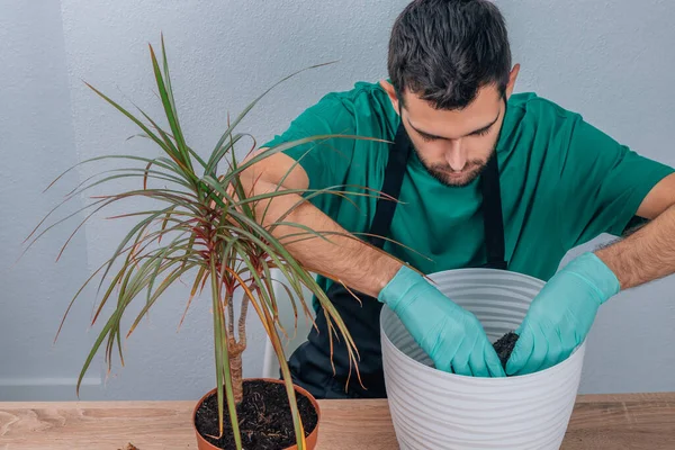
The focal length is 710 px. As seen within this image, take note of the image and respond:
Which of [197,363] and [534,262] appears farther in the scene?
[197,363]

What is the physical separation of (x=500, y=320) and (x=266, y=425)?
18.0 inches

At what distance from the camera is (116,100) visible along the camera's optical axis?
5.67 ft

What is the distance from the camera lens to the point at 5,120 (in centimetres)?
185

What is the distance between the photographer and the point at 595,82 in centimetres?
174

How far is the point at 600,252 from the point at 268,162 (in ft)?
1.95

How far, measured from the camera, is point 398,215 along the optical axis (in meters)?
1.42

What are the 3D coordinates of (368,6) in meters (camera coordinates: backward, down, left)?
(-1.67, -0.52, -0.07)

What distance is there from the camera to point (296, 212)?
117cm

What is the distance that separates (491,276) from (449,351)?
0.49ft

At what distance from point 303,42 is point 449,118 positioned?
0.70 meters

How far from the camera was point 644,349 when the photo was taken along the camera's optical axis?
2043 millimetres

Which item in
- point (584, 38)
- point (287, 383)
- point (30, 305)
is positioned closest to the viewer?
point (287, 383)

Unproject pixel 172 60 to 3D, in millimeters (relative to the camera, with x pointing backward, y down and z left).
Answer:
(-1713, -400, 400)

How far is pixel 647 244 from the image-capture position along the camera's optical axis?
1.24m

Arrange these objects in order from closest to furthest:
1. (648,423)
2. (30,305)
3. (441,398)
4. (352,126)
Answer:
(441,398) < (648,423) < (352,126) < (30,305)

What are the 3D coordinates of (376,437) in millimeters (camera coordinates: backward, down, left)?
(-1062, 319, -58)

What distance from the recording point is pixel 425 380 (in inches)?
33.7

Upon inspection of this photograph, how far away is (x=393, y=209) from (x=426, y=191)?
8cm

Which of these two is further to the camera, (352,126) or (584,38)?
(584,38)

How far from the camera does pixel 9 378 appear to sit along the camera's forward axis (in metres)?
2.14

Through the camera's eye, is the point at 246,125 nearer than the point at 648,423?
No

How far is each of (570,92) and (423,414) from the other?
1.14 meters
